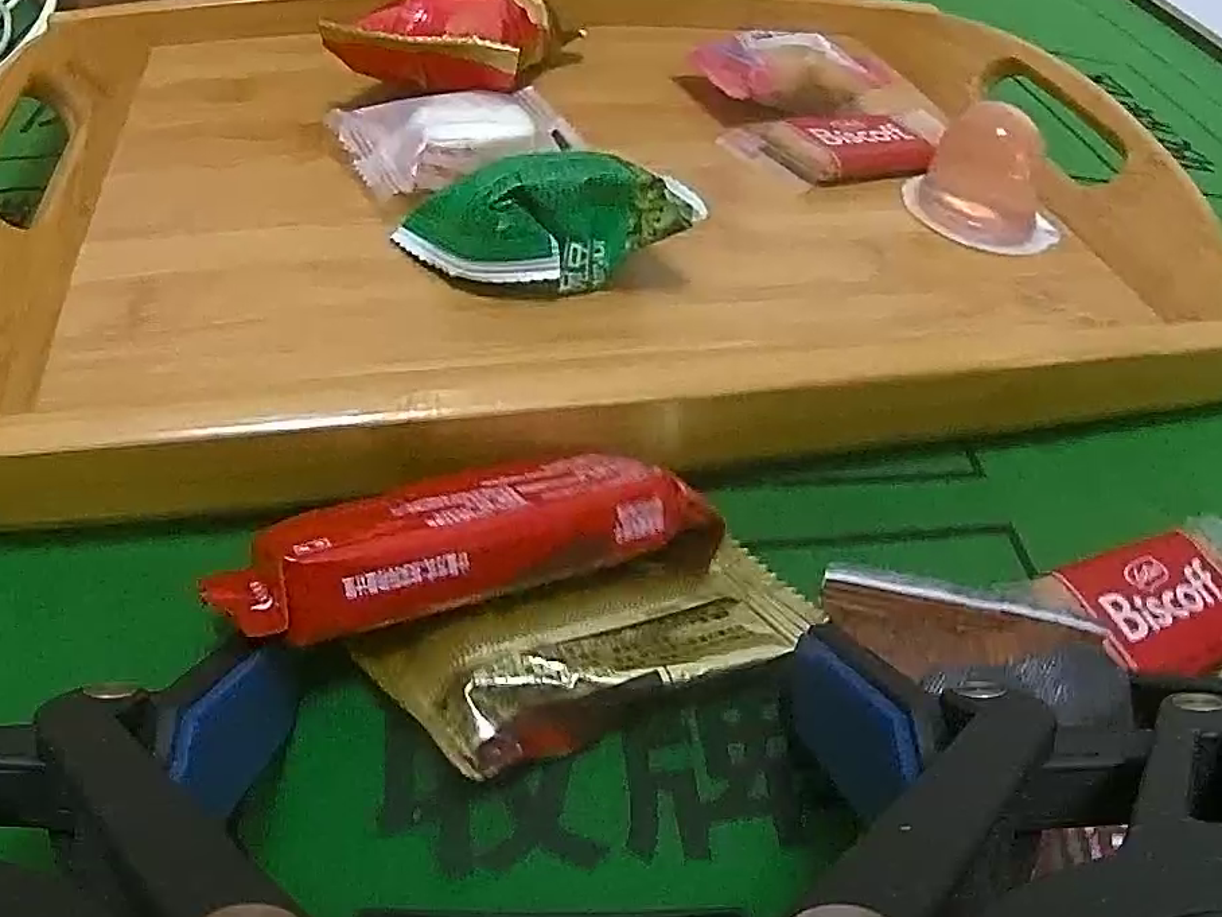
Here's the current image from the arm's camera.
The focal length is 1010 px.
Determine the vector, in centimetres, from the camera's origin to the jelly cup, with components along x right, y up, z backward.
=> (12.5, 6.3, -26.9)
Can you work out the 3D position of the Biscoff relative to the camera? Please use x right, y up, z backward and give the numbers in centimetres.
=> (9.2, 7.7, -29.6)
